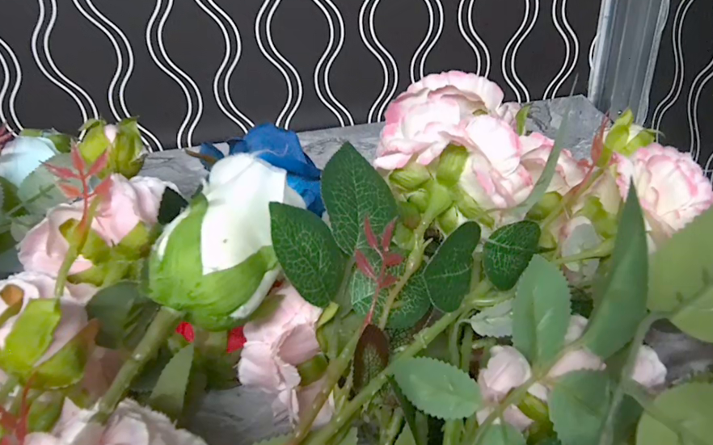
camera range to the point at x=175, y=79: 468 millimeters.
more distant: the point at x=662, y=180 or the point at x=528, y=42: The point at x=528, y=42.
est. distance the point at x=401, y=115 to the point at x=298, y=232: 100 millimeters.
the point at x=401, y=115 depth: 273 millimeters.
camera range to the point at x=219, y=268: 188 millimeters.
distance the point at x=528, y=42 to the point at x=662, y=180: 280 millimeters.
